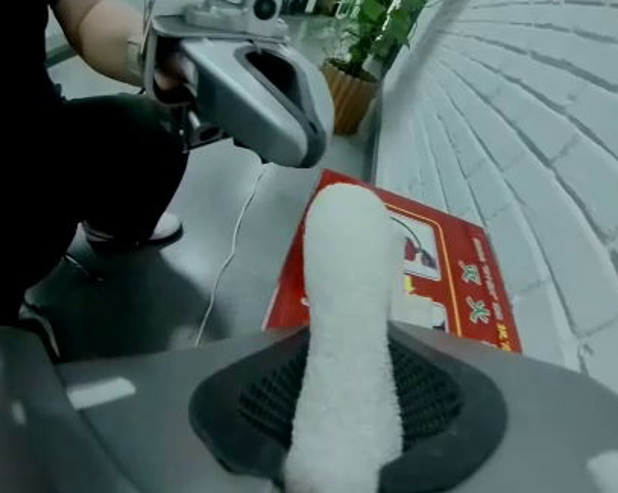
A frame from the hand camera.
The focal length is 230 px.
farthest of point (186, 40) and the box at pixel (444, 267) = The box at pixel (444, 267)
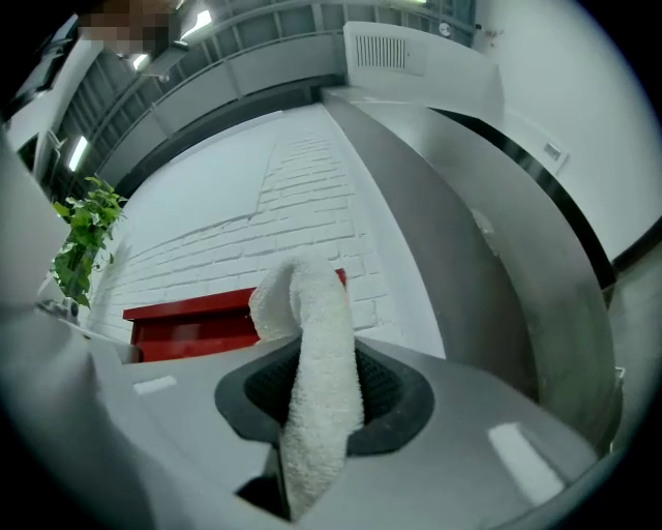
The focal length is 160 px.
farthest of point (347, 184) and the box at pixel (198, 322) = Point (347, 184)
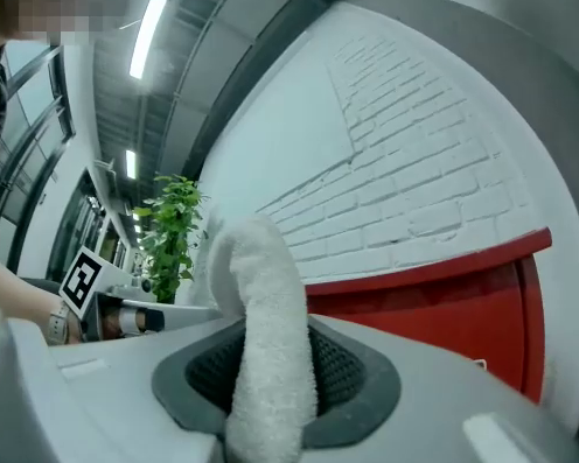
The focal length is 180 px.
farthest of the white cloth at pixel (260, 286) and point (430, 210) = Point (430, 210)
